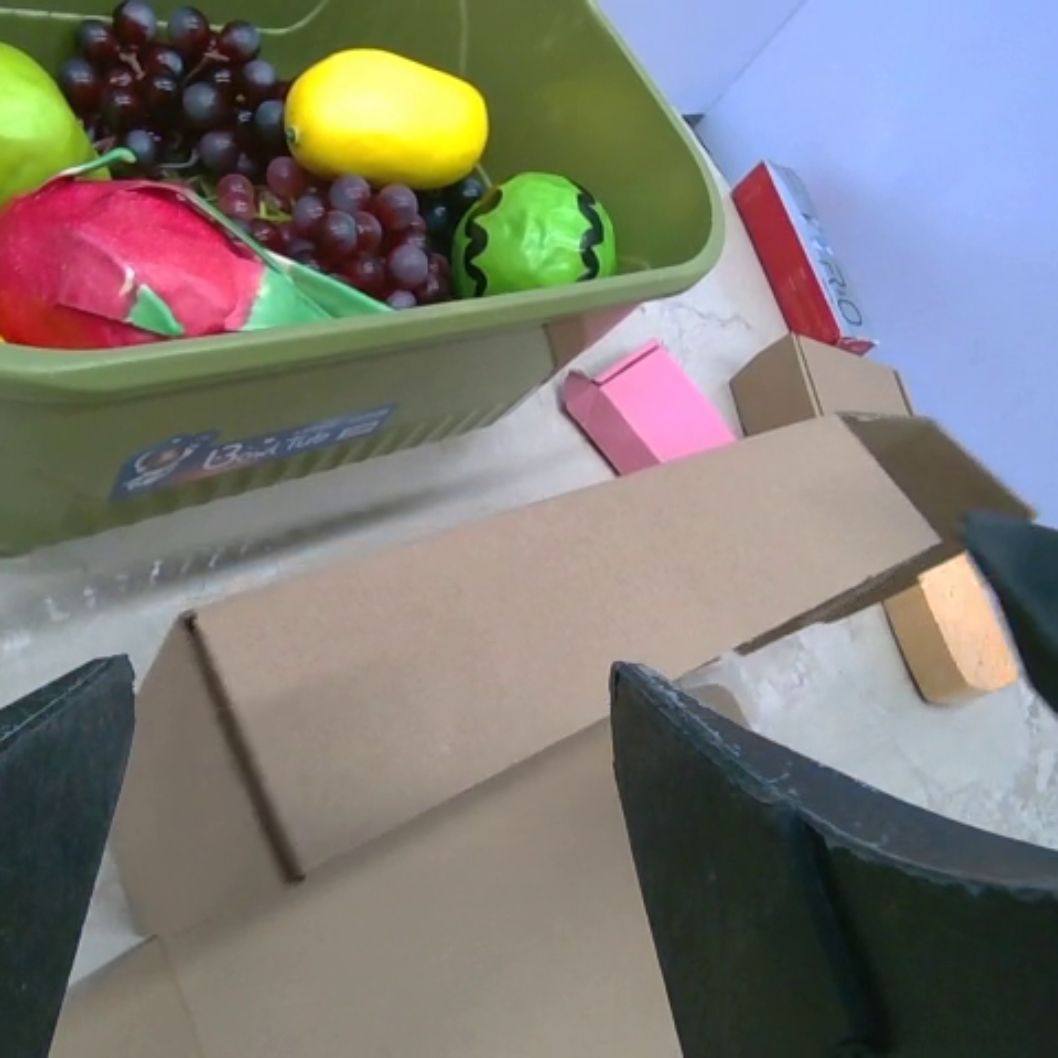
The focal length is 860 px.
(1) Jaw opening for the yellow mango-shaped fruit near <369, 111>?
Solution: 6.0 cm
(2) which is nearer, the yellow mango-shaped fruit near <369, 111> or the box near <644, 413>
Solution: the yellow mango-shaped fruit
